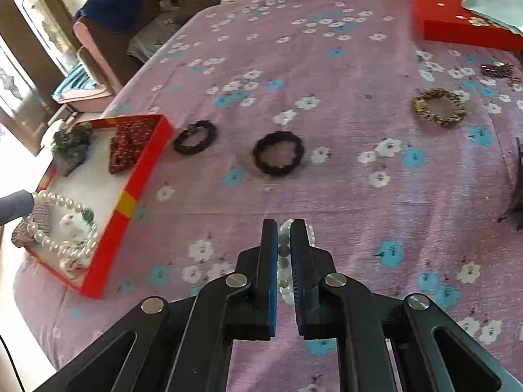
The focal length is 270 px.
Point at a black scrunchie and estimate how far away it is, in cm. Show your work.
Pixel: (282, 136)
Opposite edges: (254, 162), (303, 145)
Apparent span = sqrt((303 - 254)**2 + (162 - 145)**2) = 52 px
True span ~ 5.4 cm
Depth = focal length * true span / apparent span = 270 * 5.4 / 52 = 28.0 cm
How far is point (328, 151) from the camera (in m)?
0.275
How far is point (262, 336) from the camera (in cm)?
6.5
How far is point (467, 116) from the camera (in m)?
0.248
